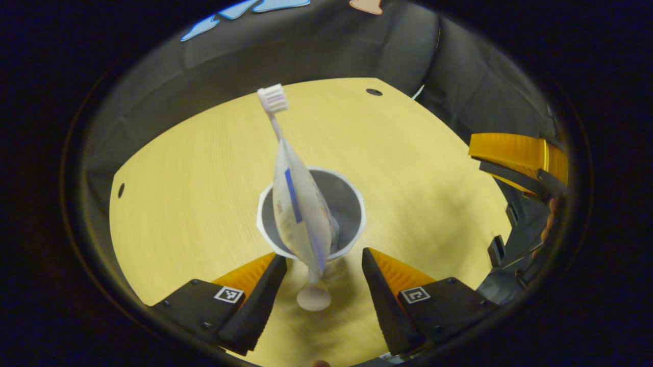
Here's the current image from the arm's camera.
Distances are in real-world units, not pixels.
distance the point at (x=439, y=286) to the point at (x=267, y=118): 43.9 cm.
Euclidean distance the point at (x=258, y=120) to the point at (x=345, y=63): 42.5 cm.
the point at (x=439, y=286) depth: 6.0 cm.
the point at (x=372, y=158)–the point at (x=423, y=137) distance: 19.5 cm.
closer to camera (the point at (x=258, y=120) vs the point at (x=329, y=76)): The point at (x=258, y=120).
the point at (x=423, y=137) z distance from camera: 35.7 cm.
